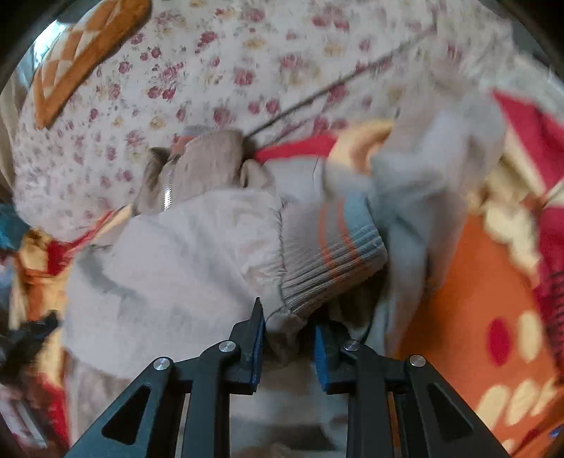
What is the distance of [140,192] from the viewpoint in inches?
8.88

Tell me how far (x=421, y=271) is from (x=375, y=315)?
3.1 centimetres

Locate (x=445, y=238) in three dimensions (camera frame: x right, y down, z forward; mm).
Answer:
(81, -6, 88)

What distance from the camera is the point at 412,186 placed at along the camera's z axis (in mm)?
96

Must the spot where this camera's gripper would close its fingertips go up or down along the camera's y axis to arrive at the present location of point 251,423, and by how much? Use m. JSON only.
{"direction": "down", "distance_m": 0.062}

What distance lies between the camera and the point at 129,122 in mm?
237

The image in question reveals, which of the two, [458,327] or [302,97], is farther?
[302,97]

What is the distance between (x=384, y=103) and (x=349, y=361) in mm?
296

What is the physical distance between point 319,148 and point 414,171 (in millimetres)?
155

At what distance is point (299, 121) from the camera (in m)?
0.243

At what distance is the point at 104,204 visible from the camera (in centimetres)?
31.5

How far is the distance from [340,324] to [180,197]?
198 mm

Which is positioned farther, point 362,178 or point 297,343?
point 362,178

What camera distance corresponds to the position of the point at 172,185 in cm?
21.5

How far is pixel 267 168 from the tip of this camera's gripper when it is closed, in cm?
15.1

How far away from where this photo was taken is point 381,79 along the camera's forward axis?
0.194 metres

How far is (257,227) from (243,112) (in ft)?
0.660

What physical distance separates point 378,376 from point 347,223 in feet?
0.212

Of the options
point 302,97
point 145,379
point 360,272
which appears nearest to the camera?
point 145,379

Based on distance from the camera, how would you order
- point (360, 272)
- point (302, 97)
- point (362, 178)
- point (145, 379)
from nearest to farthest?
point (145, 379), point (360, 272), point (362, 178), point (302, 97)

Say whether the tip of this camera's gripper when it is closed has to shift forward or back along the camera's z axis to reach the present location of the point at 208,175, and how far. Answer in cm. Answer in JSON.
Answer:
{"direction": "forward", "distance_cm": 7.8}

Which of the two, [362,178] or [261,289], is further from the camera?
[362,178]

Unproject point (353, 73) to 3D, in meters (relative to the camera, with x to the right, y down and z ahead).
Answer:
(0.087, -0.219, 0.194)

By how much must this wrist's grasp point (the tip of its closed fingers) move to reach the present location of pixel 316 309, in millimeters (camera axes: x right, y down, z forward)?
(14, -8, -30)

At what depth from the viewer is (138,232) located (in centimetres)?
19.1

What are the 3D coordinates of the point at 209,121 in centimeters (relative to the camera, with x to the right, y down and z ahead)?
(-9.8, -17.0, 24.0)

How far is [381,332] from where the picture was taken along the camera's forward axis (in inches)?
3.52
